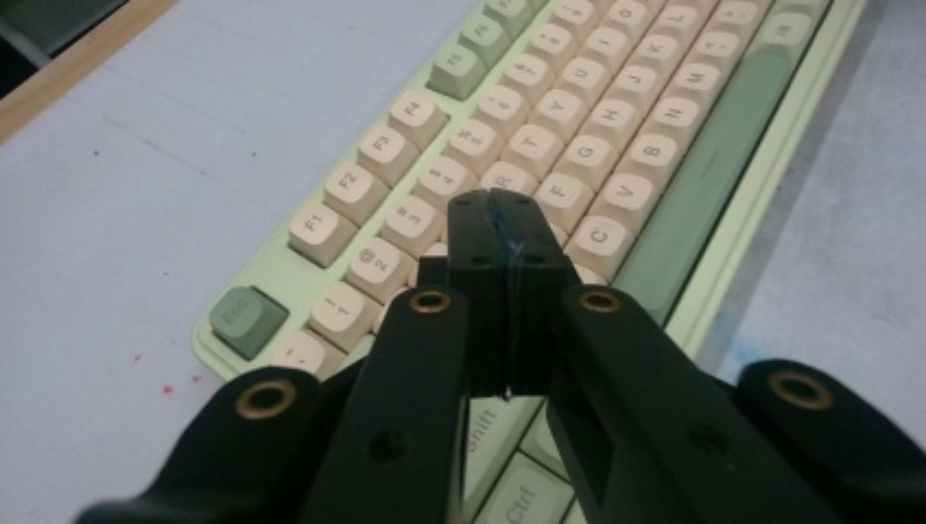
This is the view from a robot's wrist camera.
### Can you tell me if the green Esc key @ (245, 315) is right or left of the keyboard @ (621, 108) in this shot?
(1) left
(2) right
1

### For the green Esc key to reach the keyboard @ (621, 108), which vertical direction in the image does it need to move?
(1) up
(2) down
1

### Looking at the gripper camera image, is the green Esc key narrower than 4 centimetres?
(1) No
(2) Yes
2

